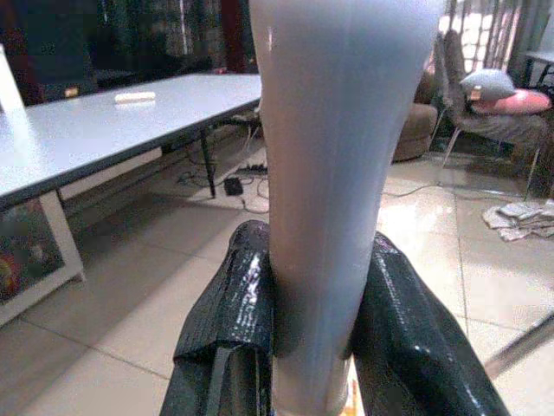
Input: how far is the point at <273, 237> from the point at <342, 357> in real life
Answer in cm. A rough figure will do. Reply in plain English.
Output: The distance from the point at <342, 357> to the point at <273, 237> is 3 cm.
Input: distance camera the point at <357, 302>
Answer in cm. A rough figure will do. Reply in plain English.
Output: The scene depth at the point at <357, 302> is 7 cm.
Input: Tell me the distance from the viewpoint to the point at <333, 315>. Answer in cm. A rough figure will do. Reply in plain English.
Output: The point at <333, 315> lies at roughly 7 cm from the camera.
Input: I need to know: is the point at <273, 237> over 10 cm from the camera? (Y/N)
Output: N
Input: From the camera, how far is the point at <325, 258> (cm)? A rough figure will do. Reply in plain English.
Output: The picture puts the point at <325, 258> at a depth of 6 cm.
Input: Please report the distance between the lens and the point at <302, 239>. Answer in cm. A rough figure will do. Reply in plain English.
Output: The point at <302, 239> is at a depth of 6 cm.
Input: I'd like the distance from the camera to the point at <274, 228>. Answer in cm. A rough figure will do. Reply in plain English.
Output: The camera's distance to the point at <274, 228> comes out to 6 cm.
